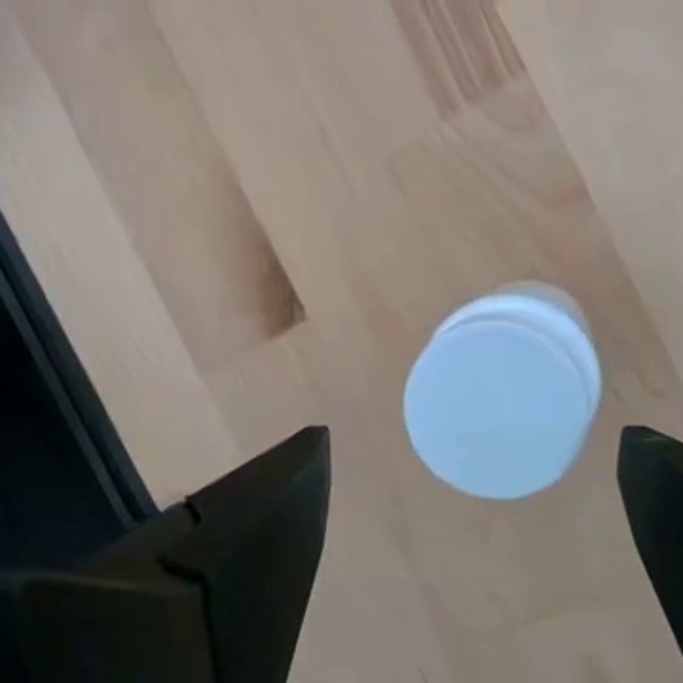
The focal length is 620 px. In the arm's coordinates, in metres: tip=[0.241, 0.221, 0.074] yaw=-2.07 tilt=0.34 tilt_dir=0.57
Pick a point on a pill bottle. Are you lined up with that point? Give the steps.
Pill bottle: at (503, 391)
Going straight down, the gripper lands at: (479, 437)
Offset right in the picture ≈ 0.004 m
Offset up in the picture ≈ 0.009 m
Picture right, in the arm's axes = (cos(yaw), sin(yaw)) = (cos(-2.07), sin(-2.07)) = (-0.479, -0.878)
Picture up, in the arm's axes = (-sin(yaw), cos(yaw)) = (0.878, -0.479)
Move = offset right × picture right + offset up × picture up = 0.004 × (-0.479, -0.878) + 0.009 × (0.878, -0.479) = (0.006, -0.008) m
Target = tip + move = (0.241, 0.221) + (0.006, -0.008) = (0.247, 0.213) m
Distance to move = √(0.006² + (-0.008)²) = 0.010 m
Lined up (within 0.02 m)? 0.010 < 0.02, so yes
